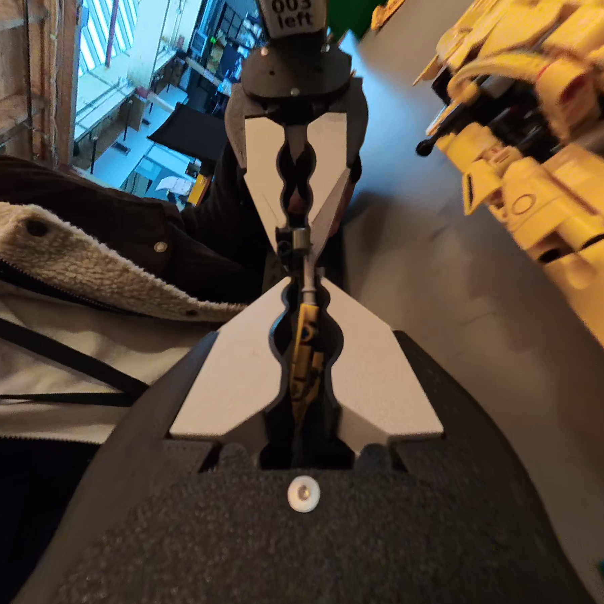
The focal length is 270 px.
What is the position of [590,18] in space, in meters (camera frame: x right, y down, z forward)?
(0.067, -0.066, 0.062)

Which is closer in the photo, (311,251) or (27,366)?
(311,251)

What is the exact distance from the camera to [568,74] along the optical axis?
0.205 feet

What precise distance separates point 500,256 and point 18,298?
378 mm

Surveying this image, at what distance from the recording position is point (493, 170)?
3.89 inches

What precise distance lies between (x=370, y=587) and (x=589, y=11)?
0.413 feet

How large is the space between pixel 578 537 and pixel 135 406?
0.132 meters

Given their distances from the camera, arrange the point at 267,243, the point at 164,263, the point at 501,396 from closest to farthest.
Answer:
the point at 501,396
the point at 164,263
the point at 267,243

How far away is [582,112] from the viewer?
70 millimetres

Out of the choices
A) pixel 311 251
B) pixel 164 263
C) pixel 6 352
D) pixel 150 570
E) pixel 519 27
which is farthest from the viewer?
pixel 164 263

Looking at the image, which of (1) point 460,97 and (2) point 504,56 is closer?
(2) point 504,56

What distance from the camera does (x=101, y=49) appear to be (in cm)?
473.9

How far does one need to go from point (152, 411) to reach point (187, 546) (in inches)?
1.36

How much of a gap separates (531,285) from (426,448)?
0.311ft

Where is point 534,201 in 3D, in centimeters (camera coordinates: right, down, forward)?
(6.7, -2.9, 7.7)

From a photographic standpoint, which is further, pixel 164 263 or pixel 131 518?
pixel 164 263

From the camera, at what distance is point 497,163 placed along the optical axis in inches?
3.89

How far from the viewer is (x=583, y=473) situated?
0.080 m

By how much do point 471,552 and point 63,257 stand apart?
0.329m

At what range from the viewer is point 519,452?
9.5cm

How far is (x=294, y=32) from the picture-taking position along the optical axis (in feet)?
0.603

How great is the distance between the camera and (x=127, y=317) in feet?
0.991

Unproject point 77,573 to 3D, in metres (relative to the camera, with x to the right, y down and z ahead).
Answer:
(-0.034, 0.041, 0.041)
